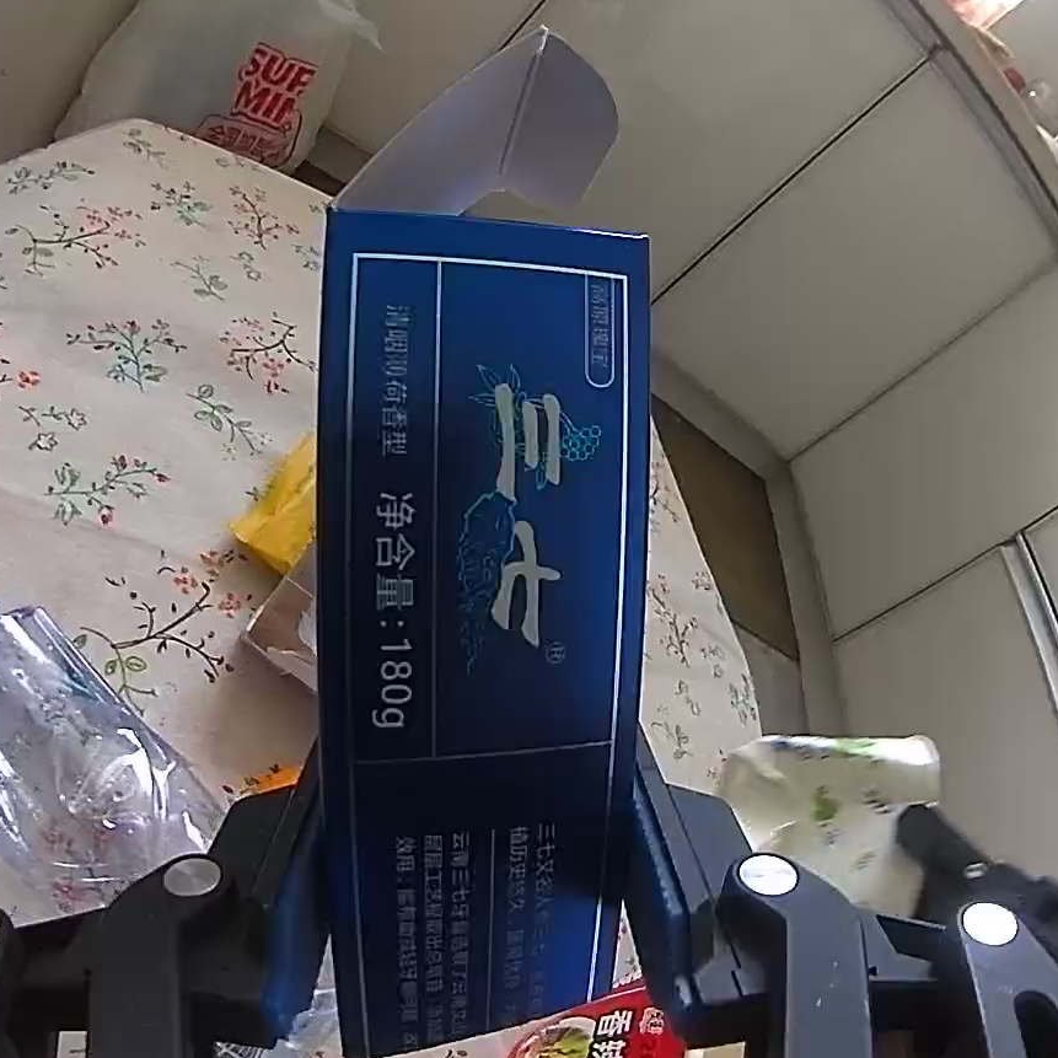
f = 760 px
[request] Which is farther from the spot the photo was taken from, the box at <484, 391> or the white plastic bag at <232, 48>?
[reply] the white plastic bag
[request] How much jaw opening does the box at <484, 391> require? Round it.
[reply] 4 centimetres
